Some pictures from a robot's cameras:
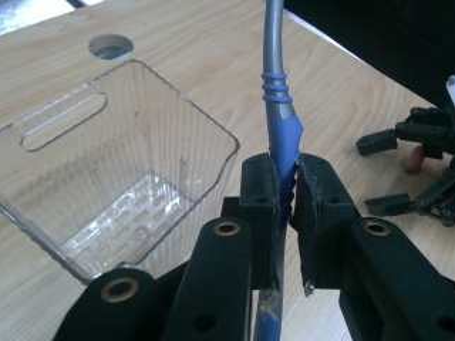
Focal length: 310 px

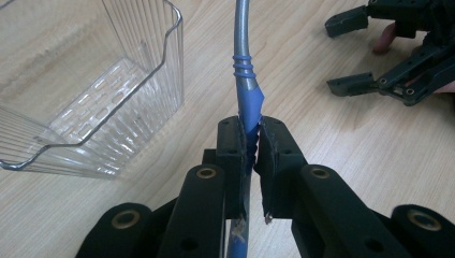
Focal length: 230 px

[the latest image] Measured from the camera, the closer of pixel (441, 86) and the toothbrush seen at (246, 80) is the toothbrush seen at (246, 80).
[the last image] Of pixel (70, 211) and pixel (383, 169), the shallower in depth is pixel (70, 211).
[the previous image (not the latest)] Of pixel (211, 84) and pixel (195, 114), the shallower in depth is pixel (195, 114).
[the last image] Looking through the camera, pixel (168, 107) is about 198 millimeters away.
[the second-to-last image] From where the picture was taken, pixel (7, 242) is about 244 millimeters away.
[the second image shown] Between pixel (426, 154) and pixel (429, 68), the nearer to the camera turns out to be pixel (429, 68).
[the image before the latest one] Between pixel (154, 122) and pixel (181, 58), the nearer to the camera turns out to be pixel (154, 122).
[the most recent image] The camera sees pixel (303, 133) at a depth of 228 millimeters.
